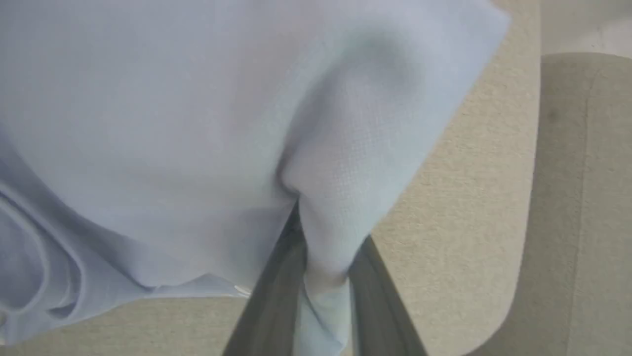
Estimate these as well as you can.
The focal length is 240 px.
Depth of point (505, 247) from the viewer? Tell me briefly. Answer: From the lens, point (505, 247) is about 21.3 cm away.
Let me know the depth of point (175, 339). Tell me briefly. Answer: Looking through the camera, point (175, 339) is about 14.9 cm away.
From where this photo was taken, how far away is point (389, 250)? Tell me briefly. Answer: The distance from the camera to point (389, 250) is 18.7 cm.
